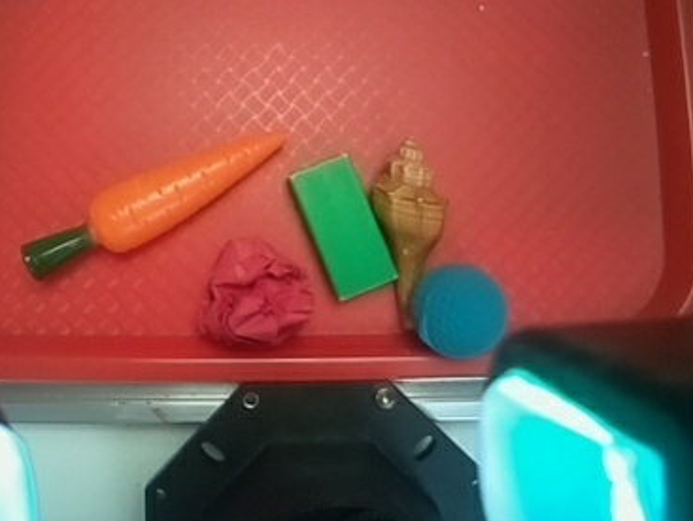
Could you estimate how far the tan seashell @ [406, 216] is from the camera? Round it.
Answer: 11 inches
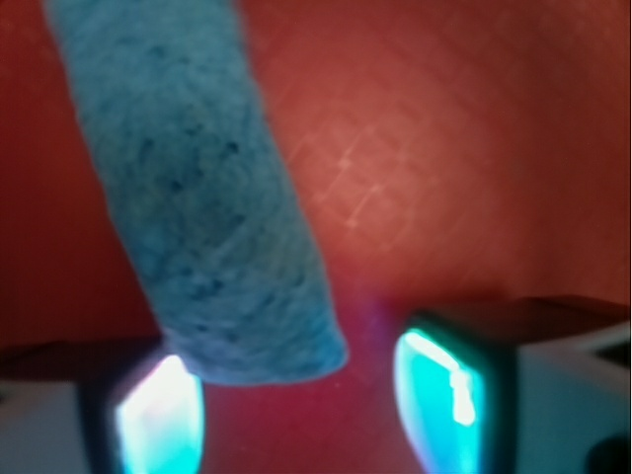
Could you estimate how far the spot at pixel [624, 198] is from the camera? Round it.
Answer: 3 inches
